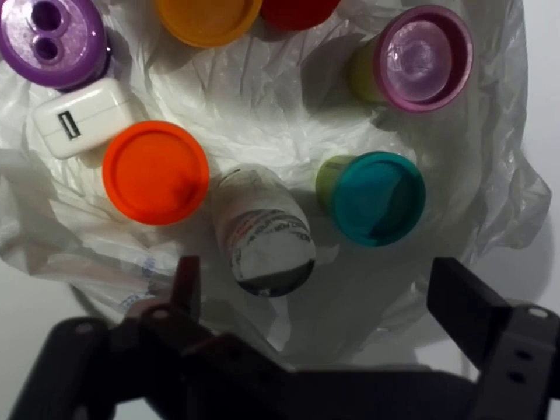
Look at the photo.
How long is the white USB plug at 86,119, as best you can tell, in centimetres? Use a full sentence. The longest measurement of the white USB plug at 86,119 is around 4.3 centimetres.
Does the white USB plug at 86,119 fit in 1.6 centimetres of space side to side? nope
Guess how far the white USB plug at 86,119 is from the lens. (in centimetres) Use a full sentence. Relative to the camera, the white USB plug at 86,119 sits at a depth of 20.4 centimetres.
